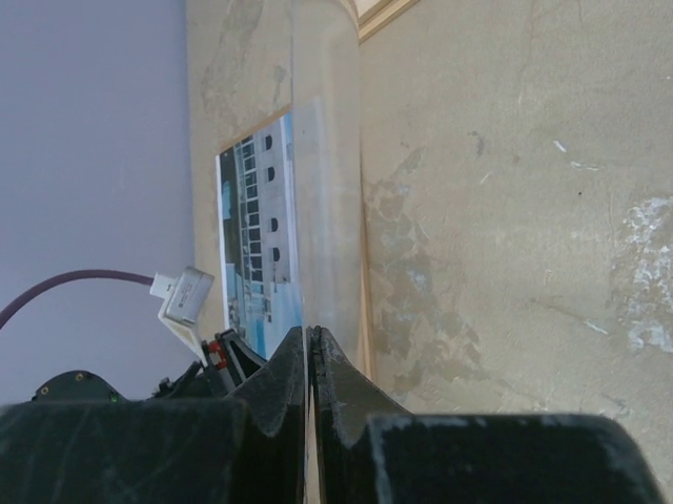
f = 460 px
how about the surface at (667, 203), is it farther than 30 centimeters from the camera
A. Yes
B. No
B

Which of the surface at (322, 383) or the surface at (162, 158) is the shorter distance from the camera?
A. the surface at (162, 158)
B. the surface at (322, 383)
B

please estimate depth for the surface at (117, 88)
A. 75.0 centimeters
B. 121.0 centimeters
A

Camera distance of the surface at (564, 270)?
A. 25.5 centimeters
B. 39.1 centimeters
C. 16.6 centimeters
A

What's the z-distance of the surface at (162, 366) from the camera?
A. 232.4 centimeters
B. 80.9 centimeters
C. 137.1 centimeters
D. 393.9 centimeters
B

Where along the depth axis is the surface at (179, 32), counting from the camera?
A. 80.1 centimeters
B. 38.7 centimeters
A

